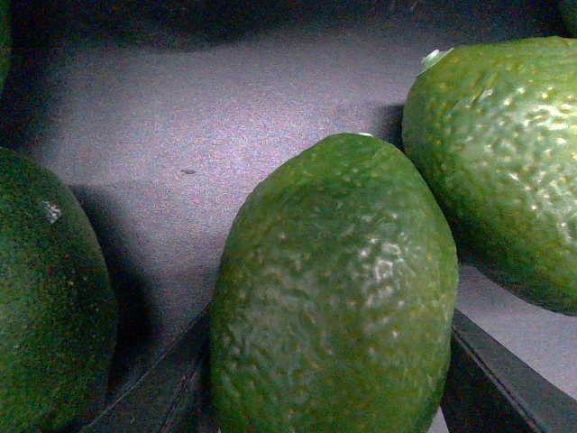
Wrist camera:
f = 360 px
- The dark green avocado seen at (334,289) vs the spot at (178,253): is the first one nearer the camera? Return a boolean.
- true
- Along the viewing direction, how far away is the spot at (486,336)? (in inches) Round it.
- 3 inches
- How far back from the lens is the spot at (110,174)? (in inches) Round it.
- 4 inches
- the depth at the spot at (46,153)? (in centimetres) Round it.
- 11 centimetres
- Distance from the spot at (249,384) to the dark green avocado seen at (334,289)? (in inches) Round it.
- 1 inch
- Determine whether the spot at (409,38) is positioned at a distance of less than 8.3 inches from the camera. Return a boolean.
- true
